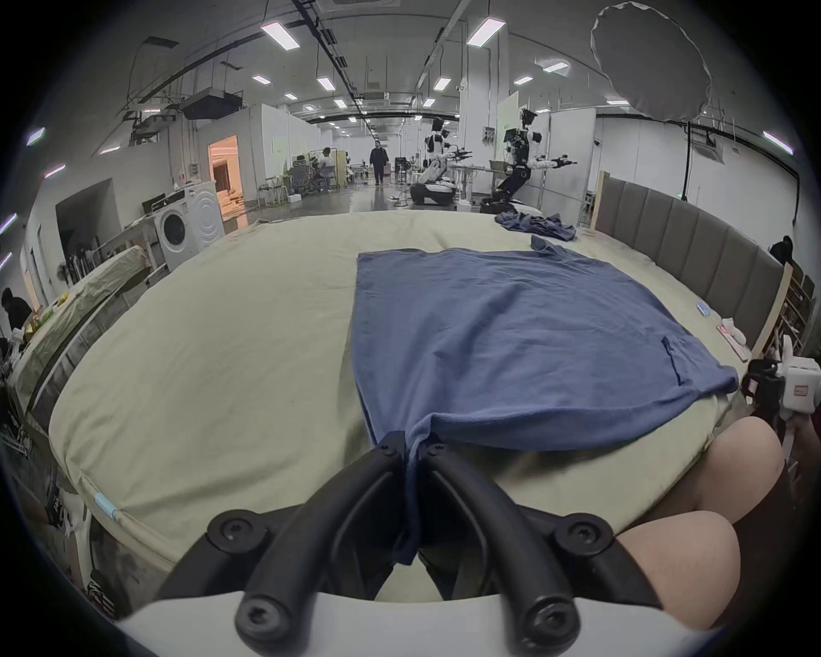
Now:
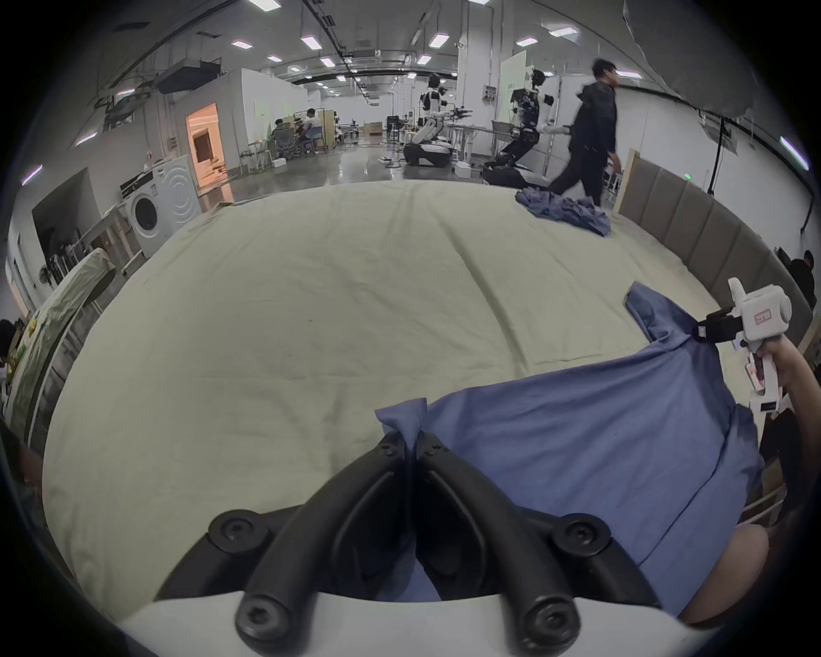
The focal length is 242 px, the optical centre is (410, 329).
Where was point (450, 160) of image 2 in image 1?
[452, 199]
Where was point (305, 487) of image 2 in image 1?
[344, 322]
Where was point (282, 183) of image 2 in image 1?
[298, 217]
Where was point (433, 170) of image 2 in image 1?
[437, 208]
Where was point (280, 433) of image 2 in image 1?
[331, 305]
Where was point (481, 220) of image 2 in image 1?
[462, 232]
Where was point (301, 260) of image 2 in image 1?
[338, 248]
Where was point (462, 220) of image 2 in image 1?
[448, 231]
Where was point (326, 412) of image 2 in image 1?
[359, 298]
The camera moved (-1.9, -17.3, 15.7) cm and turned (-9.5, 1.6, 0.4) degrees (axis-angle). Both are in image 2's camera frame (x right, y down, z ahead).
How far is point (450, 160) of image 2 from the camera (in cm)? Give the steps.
In image 1: (452, 199)
Lens distortion: too large to triangulate
Depth by eye ≈ 325.1 cm
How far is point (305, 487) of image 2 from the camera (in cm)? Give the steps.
In image 1: (344, 322)
Lens distortion: too large to triangulate
Depth by eye ≈ 14.1 cm
